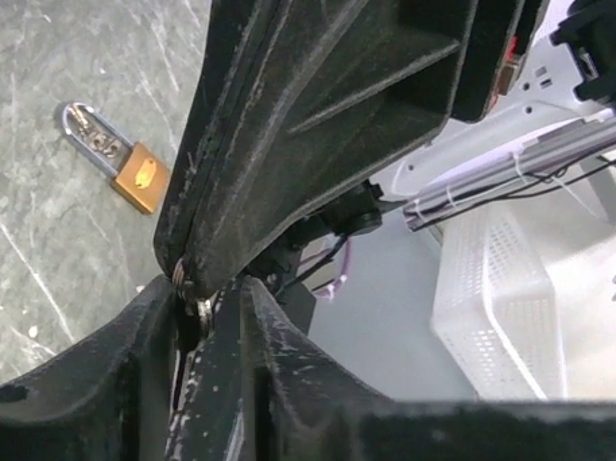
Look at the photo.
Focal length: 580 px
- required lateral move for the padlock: left
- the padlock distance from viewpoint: 53cm
